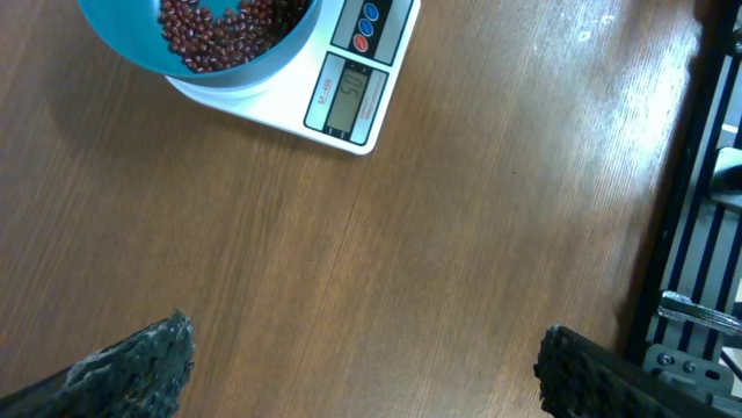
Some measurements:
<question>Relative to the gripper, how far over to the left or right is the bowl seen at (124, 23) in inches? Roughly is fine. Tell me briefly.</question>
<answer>Around 7in left.</answer>
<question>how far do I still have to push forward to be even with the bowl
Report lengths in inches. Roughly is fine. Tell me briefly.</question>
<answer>It's 9in.</answer>
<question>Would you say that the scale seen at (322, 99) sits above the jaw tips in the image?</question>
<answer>Yes.</answer>
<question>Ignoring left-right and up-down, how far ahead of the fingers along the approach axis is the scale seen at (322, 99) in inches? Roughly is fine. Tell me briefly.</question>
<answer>10in from the fingertips.</answer>
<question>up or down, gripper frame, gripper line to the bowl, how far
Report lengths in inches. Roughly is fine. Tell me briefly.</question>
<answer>3in up in the wrist view.</answer>
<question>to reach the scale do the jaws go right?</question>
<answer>No.</answer>
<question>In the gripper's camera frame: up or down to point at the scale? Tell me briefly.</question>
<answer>In the picture, up.</answer>
